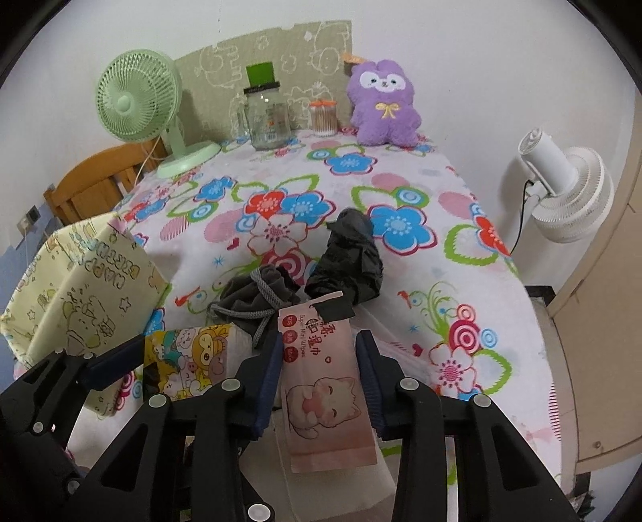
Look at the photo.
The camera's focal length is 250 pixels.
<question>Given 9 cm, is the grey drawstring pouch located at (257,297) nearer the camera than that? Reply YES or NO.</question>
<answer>NO</answer>
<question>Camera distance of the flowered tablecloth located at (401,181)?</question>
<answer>31.5 cm</answer>
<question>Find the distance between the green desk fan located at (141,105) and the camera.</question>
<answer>28.7 cm</answer>
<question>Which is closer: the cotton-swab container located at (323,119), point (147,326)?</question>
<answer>point (147,326)</answer>
